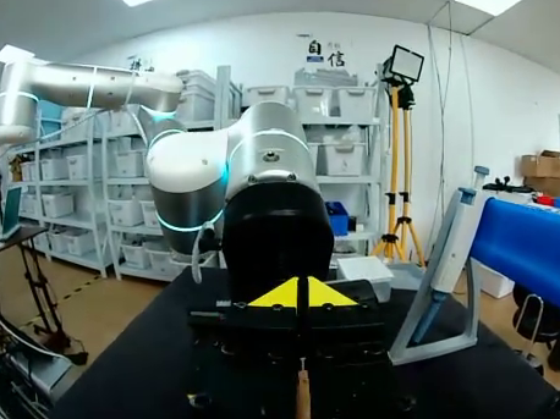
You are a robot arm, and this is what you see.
Question: Can you tell how far the spot at (x=421, y=132) is from the camera, in cm? Digits only.
Answer: 215

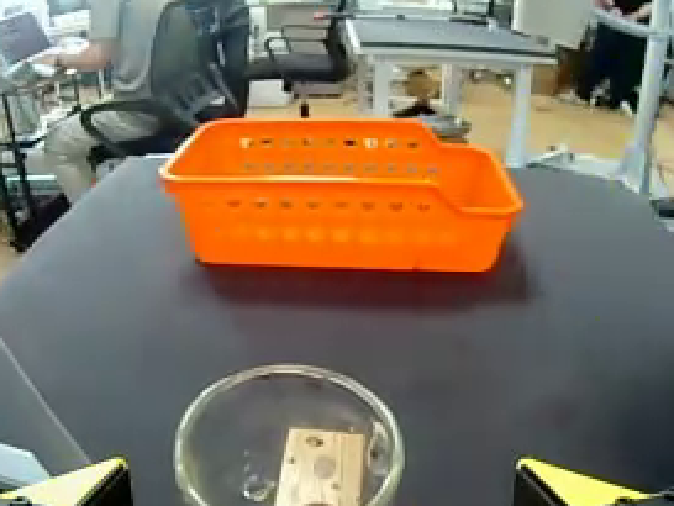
Question: Can you tell how far the spot at (x=628, y=87) is from the camera, in cm? Digits only.
Answer: 384

